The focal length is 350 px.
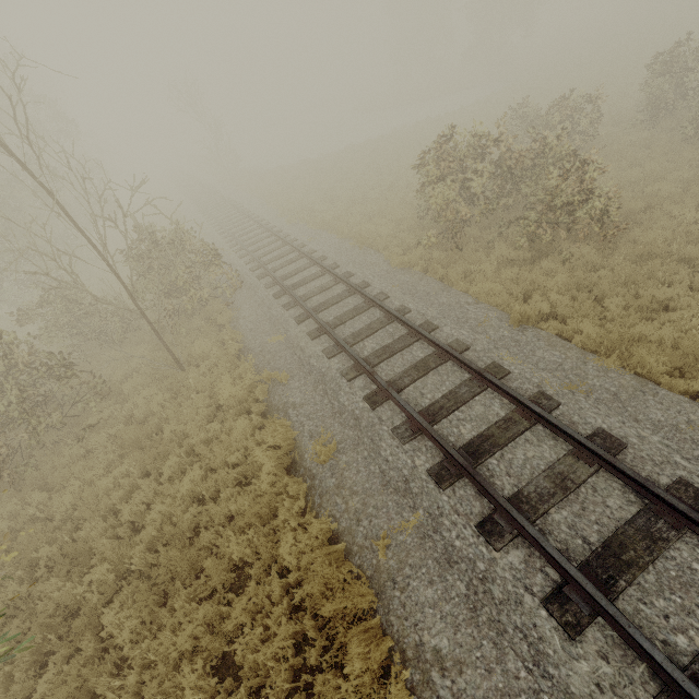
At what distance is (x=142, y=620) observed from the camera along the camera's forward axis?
5762mm

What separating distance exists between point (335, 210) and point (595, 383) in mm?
14619

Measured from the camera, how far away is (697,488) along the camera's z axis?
14.4 feet

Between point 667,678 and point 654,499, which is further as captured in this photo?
point 654,499

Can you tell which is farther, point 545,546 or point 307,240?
point 307,240

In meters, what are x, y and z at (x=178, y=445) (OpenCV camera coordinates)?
(-4.13, 2.31, 8.45)

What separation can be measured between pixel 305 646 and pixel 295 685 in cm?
47

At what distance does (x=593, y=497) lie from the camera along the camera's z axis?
4.68 meters

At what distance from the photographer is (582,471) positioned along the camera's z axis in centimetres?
491

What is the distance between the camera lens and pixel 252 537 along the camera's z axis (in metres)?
6.05

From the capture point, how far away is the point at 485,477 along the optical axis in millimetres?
5270

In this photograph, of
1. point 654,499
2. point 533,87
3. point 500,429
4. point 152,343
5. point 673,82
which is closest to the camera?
point 654,499

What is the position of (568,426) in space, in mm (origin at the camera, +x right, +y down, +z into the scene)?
(3304, 1162, 5273)

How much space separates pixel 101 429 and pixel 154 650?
19.9 feet

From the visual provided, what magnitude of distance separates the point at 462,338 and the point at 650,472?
3.89m

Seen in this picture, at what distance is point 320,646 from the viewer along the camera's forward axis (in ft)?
15.7

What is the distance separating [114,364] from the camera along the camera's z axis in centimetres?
1211

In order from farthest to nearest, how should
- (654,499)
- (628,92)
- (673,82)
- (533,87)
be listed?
(533,87) → (628,92) → (673,82) → (654,499)

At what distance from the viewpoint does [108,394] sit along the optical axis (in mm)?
10273

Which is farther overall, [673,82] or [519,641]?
[673,82]

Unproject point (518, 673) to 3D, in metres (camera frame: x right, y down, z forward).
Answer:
(1.81, 3.48, 3.76)

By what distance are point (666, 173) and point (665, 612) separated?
41.9 ft
